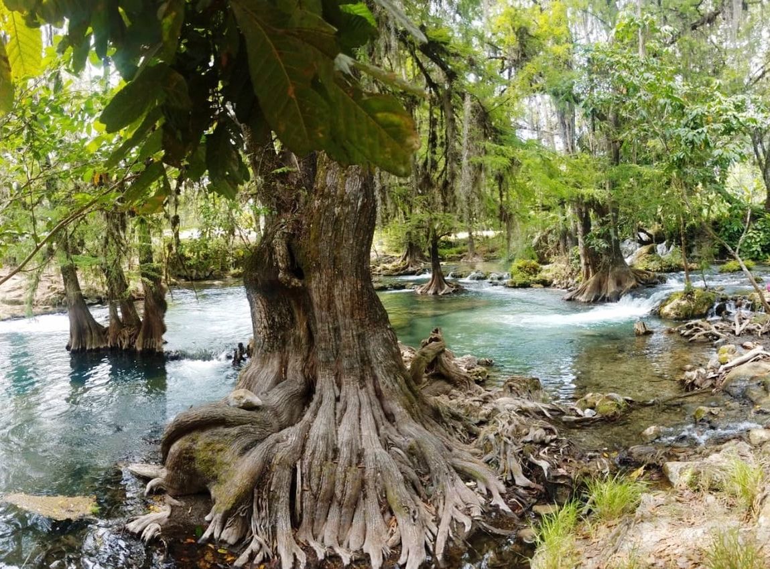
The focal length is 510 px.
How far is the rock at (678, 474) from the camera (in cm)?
477.3
